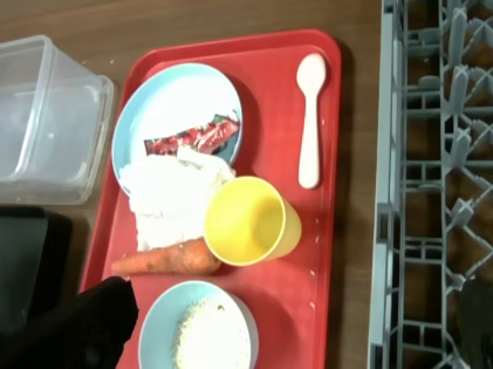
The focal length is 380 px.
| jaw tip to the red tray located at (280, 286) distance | 11.9 inches |
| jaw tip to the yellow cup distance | 11.9 inches |
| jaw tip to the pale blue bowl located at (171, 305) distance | 13.2 inches |
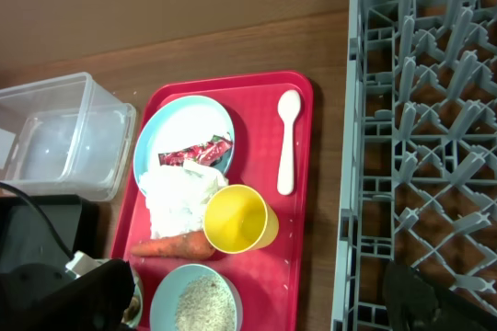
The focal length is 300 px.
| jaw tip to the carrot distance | 12.4 inches |
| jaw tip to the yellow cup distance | 12.0 inches |
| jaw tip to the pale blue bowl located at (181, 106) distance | 17.7 inches |
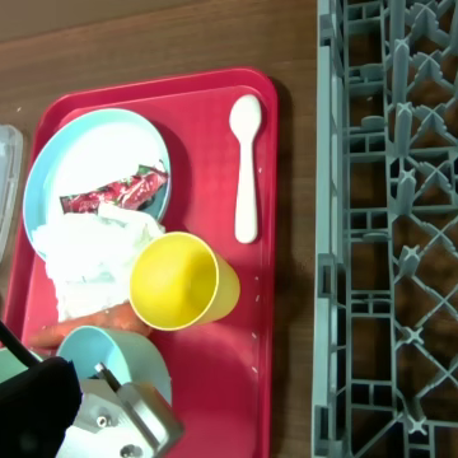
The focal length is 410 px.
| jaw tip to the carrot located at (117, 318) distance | 12.4 inches |
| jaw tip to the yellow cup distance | 11.8 inches |
